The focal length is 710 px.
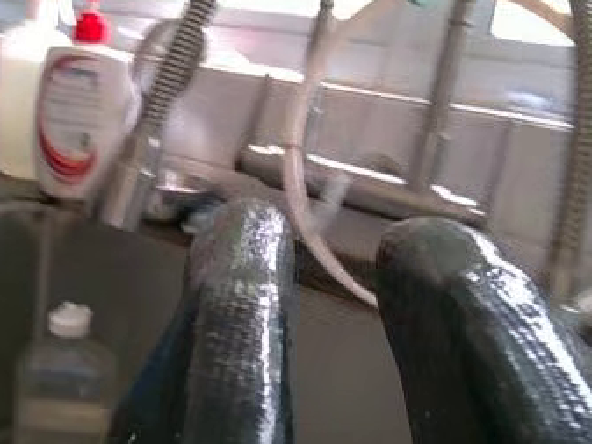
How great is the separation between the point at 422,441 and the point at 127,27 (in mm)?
614

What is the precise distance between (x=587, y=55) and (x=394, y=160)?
21.0cm

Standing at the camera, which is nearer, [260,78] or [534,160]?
[534,160]

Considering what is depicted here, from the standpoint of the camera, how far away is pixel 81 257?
612 mm

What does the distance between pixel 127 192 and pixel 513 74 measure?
331 millimetres

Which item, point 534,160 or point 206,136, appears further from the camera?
point 206,136

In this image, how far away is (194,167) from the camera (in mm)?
629

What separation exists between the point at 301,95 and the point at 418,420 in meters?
0.45

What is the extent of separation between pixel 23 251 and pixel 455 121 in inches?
15.18

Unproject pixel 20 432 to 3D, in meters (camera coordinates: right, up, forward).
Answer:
(-0.226, -0.173, 0.552)

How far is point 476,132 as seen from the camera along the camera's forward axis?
0.50 meters

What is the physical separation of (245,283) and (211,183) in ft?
1.79

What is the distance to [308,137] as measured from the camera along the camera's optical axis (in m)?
0.53

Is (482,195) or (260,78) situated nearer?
(482,195)

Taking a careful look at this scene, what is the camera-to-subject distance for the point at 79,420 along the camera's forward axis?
1.804 ft

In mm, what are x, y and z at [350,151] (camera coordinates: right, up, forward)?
(42, 55, 553)

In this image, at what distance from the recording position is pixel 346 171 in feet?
1.65

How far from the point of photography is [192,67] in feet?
1.25

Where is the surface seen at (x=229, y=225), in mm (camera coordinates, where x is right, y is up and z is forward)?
(-9, 0, 89)

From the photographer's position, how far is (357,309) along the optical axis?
49.4cm

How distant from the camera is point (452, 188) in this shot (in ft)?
1.63
